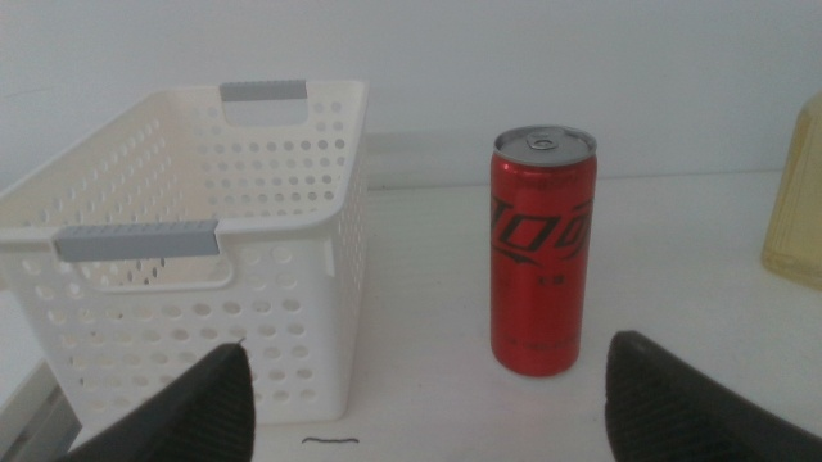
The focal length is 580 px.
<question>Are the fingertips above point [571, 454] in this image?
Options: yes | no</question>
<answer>yes</answer>
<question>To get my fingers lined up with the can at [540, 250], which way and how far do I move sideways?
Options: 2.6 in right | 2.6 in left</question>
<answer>2.6 in right</answer>
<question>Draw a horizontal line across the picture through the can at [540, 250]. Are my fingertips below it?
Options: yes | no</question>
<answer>yes</answer>
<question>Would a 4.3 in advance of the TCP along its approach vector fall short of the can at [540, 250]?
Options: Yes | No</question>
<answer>Yes</answer>
